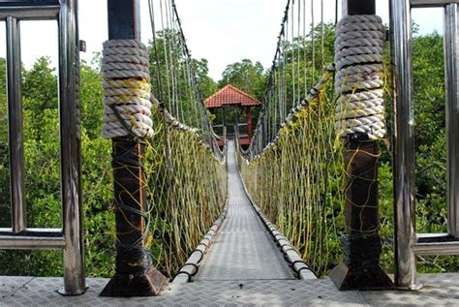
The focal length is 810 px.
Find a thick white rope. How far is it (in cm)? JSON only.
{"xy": [360, 76], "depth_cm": 309.8}
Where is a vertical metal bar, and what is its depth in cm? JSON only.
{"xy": [15, 125], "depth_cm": 311.0}
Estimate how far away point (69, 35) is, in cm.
309.3
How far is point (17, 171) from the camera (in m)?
3.116
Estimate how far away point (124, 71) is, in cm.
312.5
